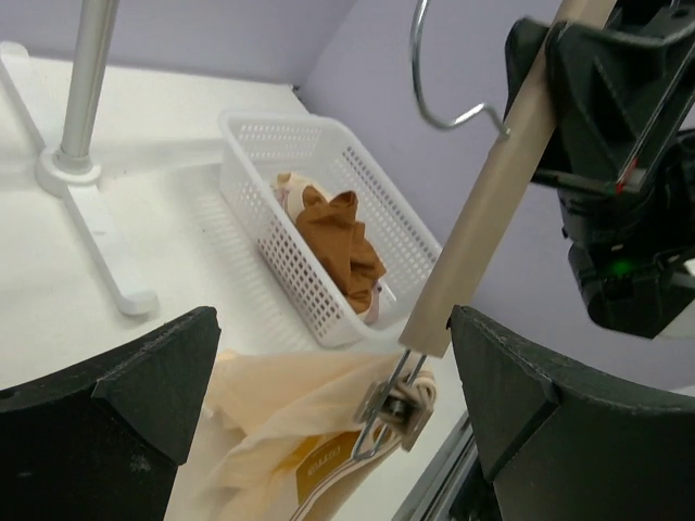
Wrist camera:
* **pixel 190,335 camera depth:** 124 millimeters
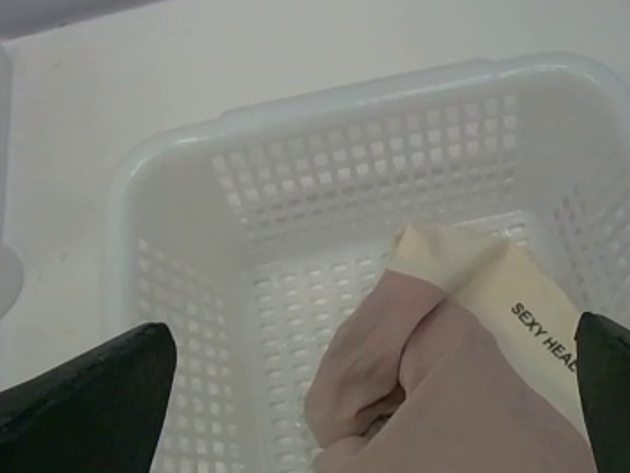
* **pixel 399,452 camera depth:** 315 millimeters
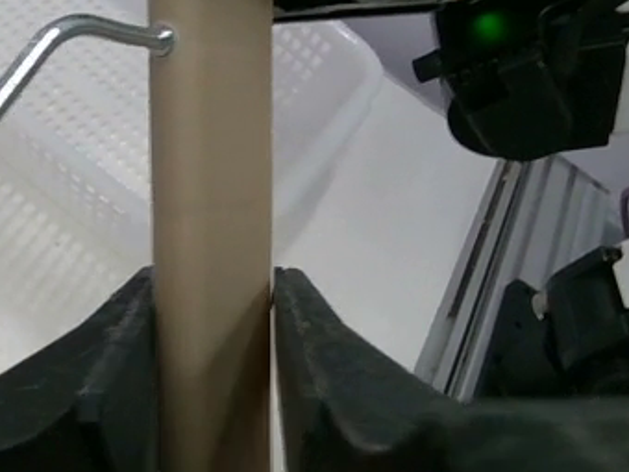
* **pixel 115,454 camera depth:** 85 millimeters
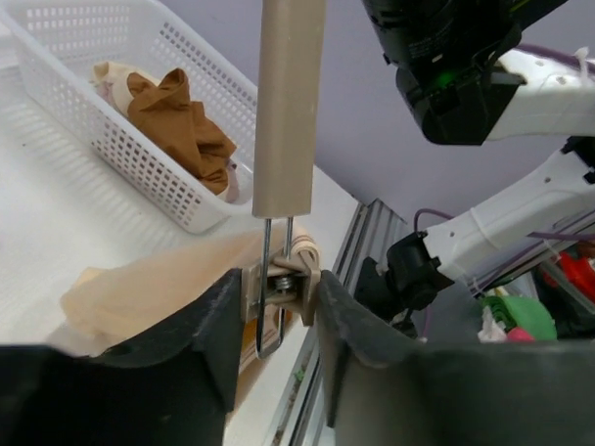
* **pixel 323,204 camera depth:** 710 millimeters
